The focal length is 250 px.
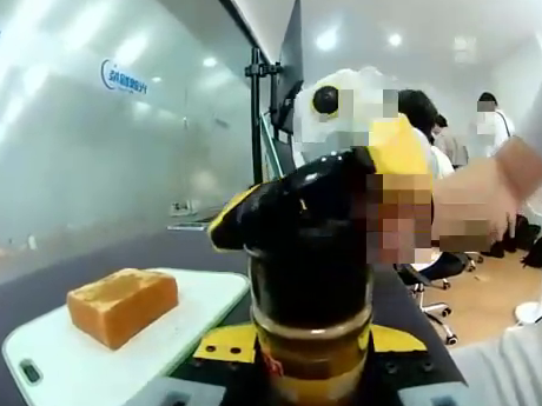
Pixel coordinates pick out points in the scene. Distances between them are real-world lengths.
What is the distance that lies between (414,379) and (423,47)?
283.8 cm

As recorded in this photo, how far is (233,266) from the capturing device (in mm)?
356

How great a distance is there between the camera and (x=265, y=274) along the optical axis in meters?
0.070

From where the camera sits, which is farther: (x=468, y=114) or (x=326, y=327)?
(x=468, y=114)

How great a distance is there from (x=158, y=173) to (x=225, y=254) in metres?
0.640

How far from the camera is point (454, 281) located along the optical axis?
154.7 centimetres

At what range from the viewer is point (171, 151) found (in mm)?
994

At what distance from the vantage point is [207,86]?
50.45 inches

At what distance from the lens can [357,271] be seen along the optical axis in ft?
0.221

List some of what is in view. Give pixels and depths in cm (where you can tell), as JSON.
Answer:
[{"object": "white cutting board", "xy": [98, 372]}, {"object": "dark pepper grinder", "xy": [310, 325], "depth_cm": 6.7}]

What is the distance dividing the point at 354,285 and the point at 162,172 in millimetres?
996

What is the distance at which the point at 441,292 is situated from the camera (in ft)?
4.740

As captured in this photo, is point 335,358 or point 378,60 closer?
point 335,358

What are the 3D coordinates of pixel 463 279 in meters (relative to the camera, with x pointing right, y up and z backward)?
(1.595, -0.625, -1.549)

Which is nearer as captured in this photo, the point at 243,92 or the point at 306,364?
the point at 306,364

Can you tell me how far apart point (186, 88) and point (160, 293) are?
1119mm

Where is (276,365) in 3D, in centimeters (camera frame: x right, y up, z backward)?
(0.0, -5.6, -7.3)

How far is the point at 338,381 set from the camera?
6.9 centimetres
